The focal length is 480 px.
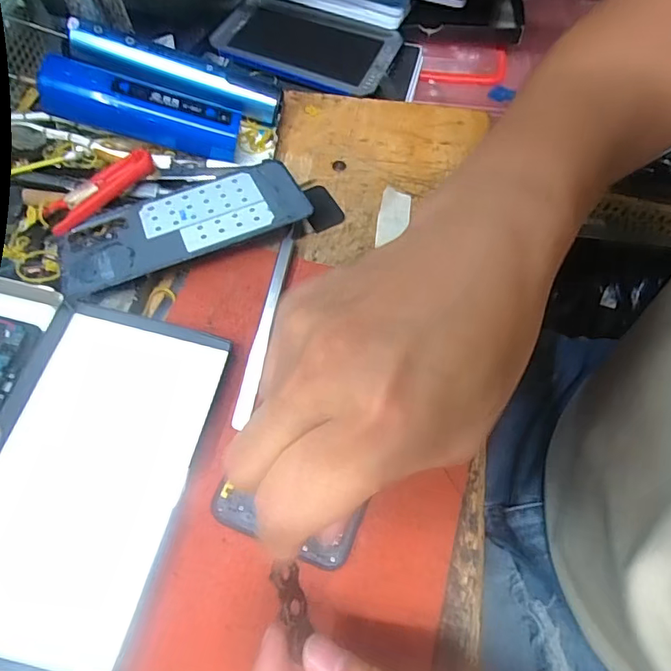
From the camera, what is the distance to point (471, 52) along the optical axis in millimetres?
484

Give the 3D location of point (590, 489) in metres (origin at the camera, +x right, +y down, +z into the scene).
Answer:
(0.166, 0.100, 0.311)

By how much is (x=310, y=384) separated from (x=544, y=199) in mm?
114

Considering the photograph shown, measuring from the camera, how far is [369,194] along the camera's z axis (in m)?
0.367

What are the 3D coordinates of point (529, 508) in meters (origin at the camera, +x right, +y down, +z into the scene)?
(0.154, 0.137, 0.379)

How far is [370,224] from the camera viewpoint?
355 mm

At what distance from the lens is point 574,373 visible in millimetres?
449

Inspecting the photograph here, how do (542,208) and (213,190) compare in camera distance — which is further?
(213,190)

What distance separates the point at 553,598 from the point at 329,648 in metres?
0.257

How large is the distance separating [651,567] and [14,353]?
14.17 inches

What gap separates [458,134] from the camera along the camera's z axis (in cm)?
39.7

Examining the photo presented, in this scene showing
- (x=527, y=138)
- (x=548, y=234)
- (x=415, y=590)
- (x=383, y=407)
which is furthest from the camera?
(x=415, y=590)

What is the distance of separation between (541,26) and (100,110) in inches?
18.07

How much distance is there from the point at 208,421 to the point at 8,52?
33.5 cm

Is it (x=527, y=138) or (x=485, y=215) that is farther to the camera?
(x=527, y=138)

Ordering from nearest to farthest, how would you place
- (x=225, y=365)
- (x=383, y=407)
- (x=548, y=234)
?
(x=383, y=407) < (x=548, y=234) < (x=225, y=365)

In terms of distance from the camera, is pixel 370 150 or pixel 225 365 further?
pixel 370 150

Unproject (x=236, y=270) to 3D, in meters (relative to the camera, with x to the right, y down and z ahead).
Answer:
(-0.067, -0.045, 0.328)

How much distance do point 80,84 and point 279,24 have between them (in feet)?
0.817

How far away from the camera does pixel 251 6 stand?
1.604 feet

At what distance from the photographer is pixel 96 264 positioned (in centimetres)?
30.3

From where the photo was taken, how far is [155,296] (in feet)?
1.057

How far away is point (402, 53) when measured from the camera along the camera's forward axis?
1.501ft
